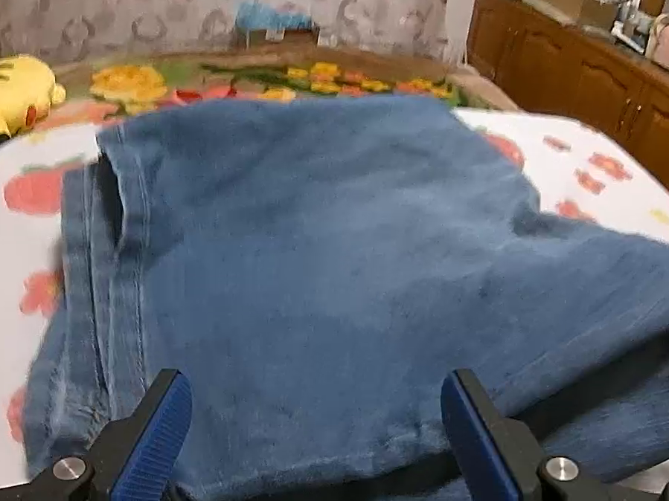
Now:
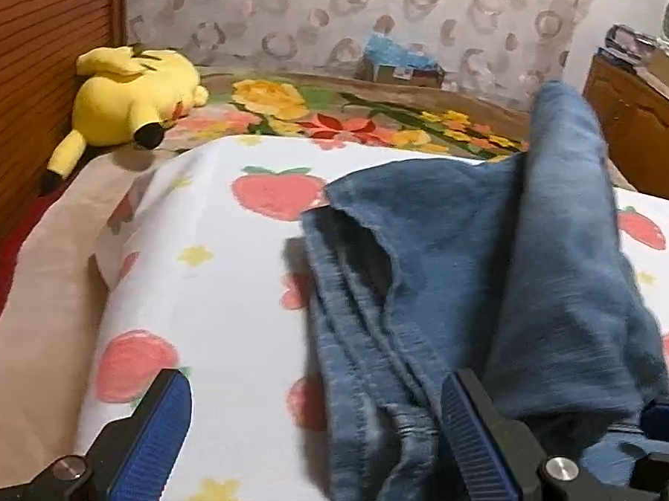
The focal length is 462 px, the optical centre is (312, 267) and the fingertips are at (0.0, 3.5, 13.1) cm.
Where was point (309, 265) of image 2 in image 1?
[60, 255]
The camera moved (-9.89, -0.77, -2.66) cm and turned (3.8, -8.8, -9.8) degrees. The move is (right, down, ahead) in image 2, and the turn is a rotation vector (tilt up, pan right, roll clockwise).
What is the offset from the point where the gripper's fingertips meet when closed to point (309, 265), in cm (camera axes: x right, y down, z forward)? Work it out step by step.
In image 1: (60, 255)
Lens distortion: too large to triangulate
Depth by eye ≈ 25.0 cm
Right of the camera = (x − centre x) × depth / focal length = (309 − 312) × 25.0 / 462 = -0.2 cm
Down from the camera = (y − centre y) × depth / focal length = (265 − 267) × 25.0 / 462 = -0.1 cm
Offset = (right, down, depth) − fingertips = (-0.2, -0.1, 25.0) − (0.0, 3.5, 13.1) = (-0.2, -3.6, 11.9) cm
Would the fingertips close on that exact spot? no
